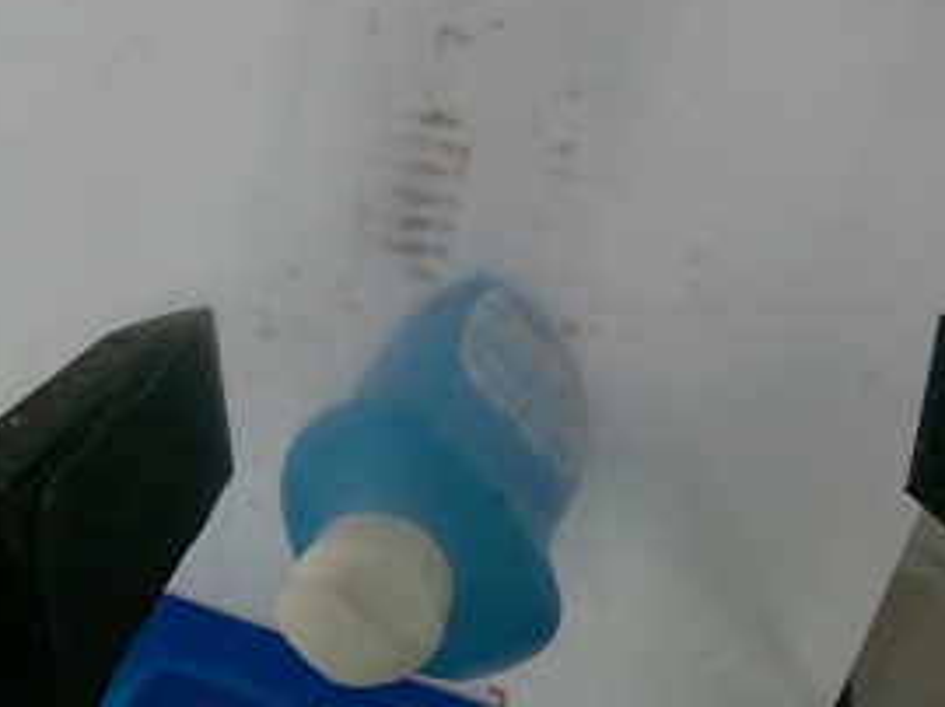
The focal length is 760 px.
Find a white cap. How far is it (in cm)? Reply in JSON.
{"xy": [362, 614], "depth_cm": 14.3}
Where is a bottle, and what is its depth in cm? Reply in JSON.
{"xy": [449, 474], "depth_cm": 17.1}
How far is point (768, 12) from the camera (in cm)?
28.8
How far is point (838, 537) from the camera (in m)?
0.324
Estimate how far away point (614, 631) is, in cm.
35.0
